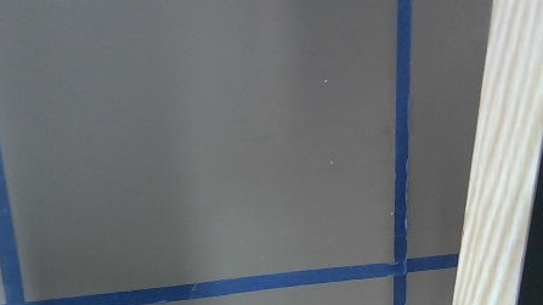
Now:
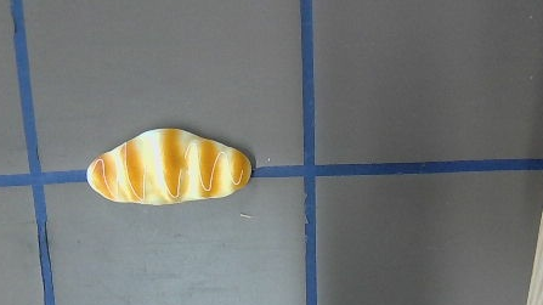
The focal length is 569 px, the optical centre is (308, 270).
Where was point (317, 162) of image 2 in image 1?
[29, 297]
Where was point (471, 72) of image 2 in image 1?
[249, 158]
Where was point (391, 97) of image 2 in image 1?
[135, 198]
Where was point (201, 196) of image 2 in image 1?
out of view
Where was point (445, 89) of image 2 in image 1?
[213, 182]
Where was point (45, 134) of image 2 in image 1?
out of view
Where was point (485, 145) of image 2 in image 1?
[276, 254]
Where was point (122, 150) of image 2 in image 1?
out of view
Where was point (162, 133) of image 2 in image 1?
out of view
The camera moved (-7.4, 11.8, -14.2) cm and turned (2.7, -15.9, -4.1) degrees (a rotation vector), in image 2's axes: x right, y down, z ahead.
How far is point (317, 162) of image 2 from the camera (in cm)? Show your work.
Match in image 1: (29, 297)
Lens distortion: small
With the camera's turn undone = (29, 297) rotated by (-2.7, 15.9, 4.1) degrees = (203, 308)
Shift in y = 308 − 162 = 146 px
Pixels from centre = 308 − 270 = 38 px
Depth = (focal length × move down − pixels from centre × move ahead) / shift = (569 × 11.8 − 38 × (-14.2)) / 146 = (6714.2 − (-539.6)) / 146 = 7253.8 / 146 = 49.7 cm
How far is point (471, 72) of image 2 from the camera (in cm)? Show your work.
Match in image 1: (249, 158)
Lens distortion: small
With the camera's turn undone = (249, 158) rotated by (-2.7, 15.9, 4.1) degrees = (415, 186)
Shift in y = 186 − 72 = 114 px
Pixels from centre = 186 − 270 = -84 px
Depth = (focal length × move down − pixels from centre × move ahead) / shift = (569 × 11.8 − (-84) × (-14.2)) / 114 = (6714.2 − 1192.8) / 114 = 5521.4 / 114 = 48.4 cm
